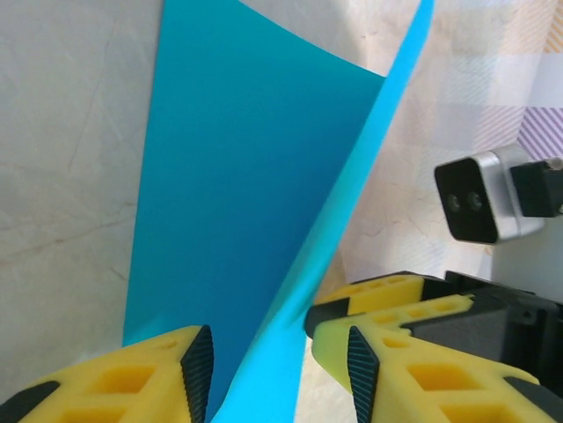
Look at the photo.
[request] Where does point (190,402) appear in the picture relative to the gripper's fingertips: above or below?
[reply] Point (190,402) appears below the gripper's fingertips in the picture.
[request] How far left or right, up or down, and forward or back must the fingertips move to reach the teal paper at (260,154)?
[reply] The move is 0.6 cm left, 3.8 cm up and 4.8 cm forward.
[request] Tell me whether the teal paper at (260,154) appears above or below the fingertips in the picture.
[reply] In the picture, the teal paper at (260,154) is above the fingertips.
